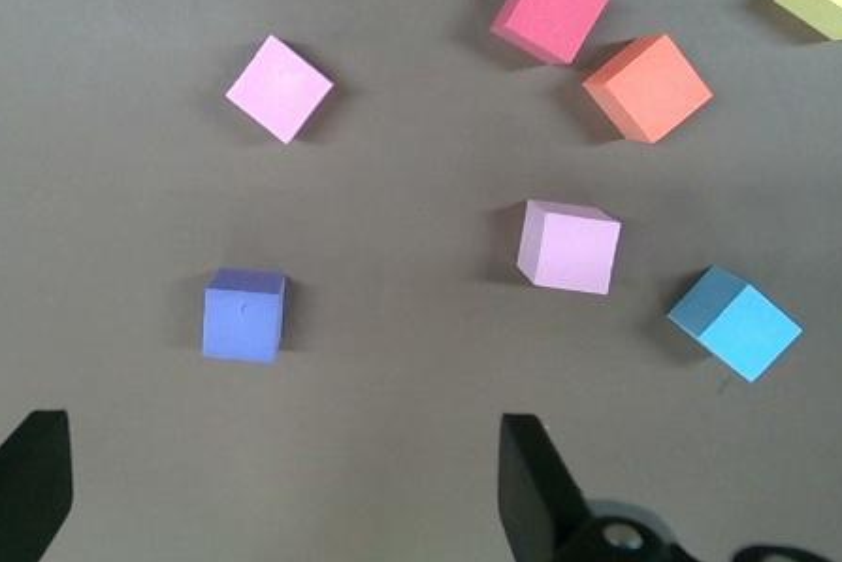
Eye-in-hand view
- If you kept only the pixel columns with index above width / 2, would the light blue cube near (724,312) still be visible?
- yes
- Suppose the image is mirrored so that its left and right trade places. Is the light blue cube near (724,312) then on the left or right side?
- left
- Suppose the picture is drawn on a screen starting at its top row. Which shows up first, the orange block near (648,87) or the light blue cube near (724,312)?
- the orange block
